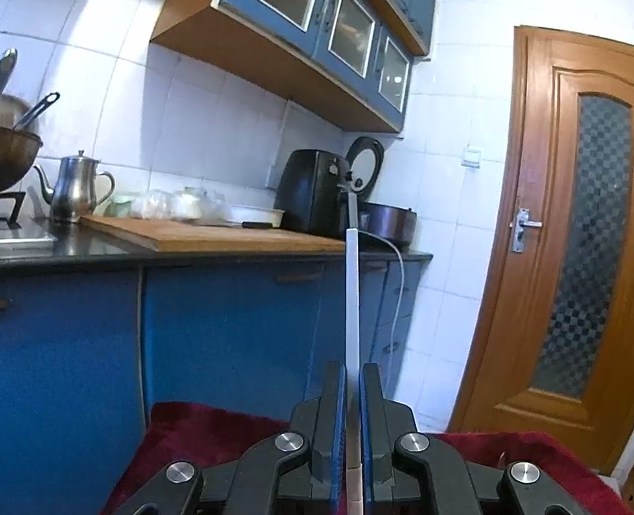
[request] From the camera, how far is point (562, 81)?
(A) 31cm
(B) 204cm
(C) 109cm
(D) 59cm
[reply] C
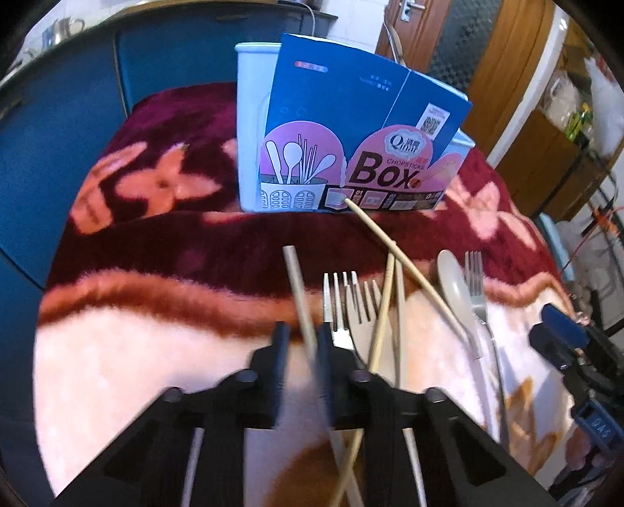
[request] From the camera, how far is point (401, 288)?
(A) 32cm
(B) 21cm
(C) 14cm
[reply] C
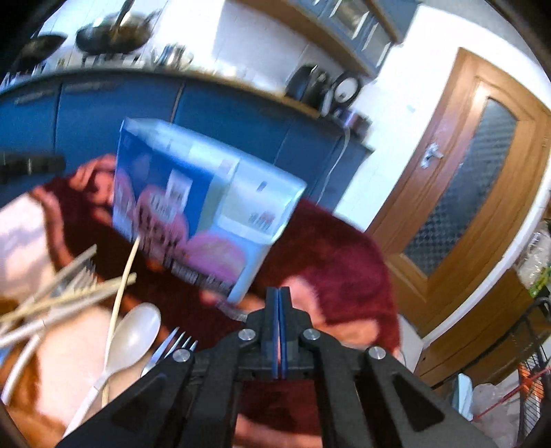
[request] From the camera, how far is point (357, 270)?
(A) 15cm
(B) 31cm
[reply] B
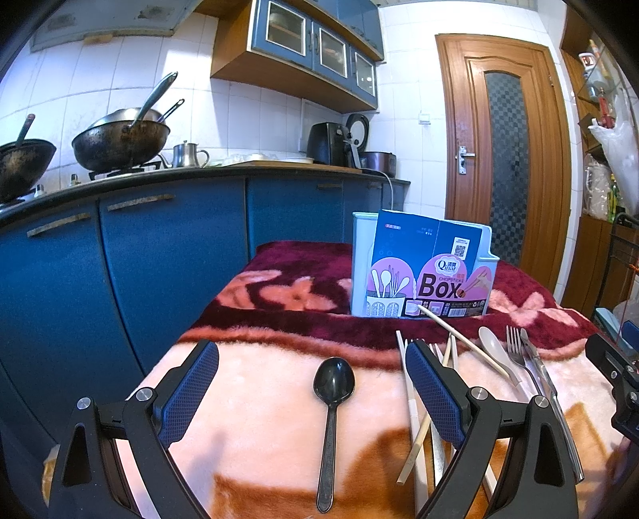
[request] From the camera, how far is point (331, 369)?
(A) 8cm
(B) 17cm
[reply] B
